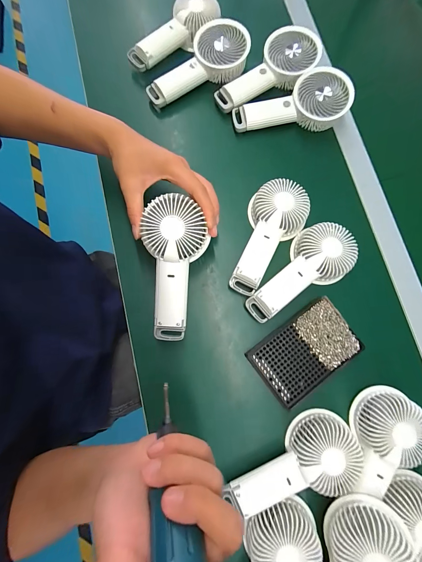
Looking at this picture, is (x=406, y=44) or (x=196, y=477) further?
(x=406, y=44)

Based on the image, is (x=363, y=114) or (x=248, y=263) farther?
(x=363, y=114)

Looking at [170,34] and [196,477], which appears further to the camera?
[170,34]

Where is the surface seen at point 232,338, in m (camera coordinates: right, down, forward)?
(0.031, 0.083, 0.358)

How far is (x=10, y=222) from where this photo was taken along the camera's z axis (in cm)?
28.4

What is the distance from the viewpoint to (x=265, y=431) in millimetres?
333

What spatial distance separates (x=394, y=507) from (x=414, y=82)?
93.1 cm

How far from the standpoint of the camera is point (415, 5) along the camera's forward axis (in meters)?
0.542

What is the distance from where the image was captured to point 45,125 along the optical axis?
307 millimetres

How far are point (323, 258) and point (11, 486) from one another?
0.442m

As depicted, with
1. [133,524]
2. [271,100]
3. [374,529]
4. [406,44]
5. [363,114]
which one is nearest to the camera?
[133,524]

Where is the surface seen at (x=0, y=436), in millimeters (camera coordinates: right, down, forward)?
(-209, 155, 251)

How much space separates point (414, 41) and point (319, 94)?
1.626 ft

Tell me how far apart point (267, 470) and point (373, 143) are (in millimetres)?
959

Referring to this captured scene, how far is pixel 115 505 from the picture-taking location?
0.165m

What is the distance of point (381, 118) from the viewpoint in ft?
2.475

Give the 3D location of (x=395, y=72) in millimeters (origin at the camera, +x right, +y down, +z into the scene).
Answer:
(503, -569, 670)

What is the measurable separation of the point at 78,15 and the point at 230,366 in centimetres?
133.2

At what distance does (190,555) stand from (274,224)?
0.332 m

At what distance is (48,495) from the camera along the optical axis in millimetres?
251

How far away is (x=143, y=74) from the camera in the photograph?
427mm

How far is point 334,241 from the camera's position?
0.342 m

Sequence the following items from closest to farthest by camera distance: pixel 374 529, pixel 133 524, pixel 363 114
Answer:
pixel 133 524
pixel 374 529
pixel 363 114
